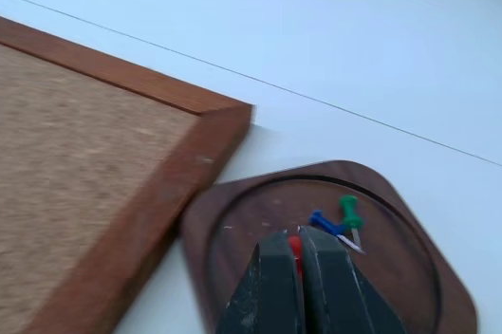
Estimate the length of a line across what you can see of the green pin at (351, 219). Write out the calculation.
True span ≈ 2.0 cm
Edge pixels: (346, 196), (358, 245)
Span in pixels = √((358 - 346)² + (245 - 196)²) = 50 px
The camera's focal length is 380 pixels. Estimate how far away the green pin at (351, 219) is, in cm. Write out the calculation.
Distance = focal length · true span / span in pixels = 380 · 2.0 / 50 = 15.2 cm
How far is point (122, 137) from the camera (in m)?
0.161
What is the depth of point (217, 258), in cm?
13.1
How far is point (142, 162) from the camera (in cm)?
15.3
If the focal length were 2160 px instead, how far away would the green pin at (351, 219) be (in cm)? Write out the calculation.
Distance = focal length · true span / span in pixels = 2160 · 2.0 / 50 = 86.4 cm
